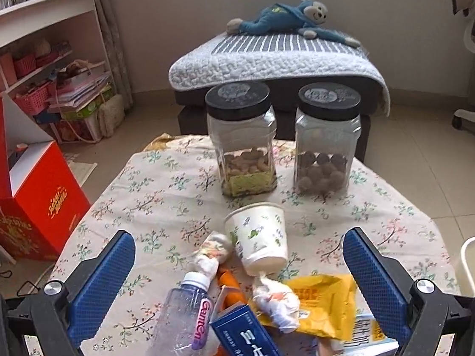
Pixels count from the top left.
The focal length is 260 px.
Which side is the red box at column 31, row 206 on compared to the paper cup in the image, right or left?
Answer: left
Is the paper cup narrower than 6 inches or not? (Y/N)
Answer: Y
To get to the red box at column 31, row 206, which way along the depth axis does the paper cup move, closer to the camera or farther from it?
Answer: farther
